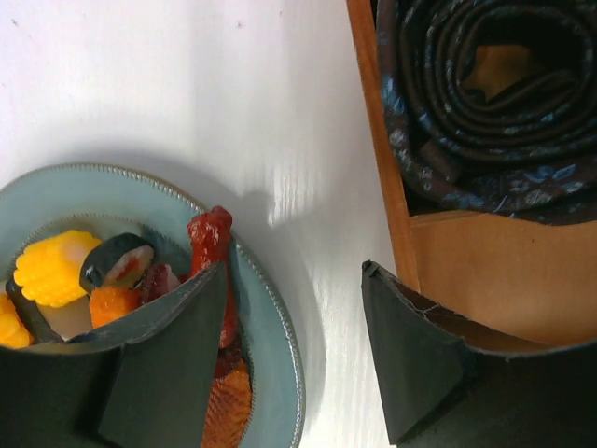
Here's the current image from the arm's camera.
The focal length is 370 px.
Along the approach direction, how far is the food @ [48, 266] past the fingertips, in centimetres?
1.3 cm

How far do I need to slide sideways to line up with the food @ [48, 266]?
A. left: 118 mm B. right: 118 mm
A. left: 118 mm

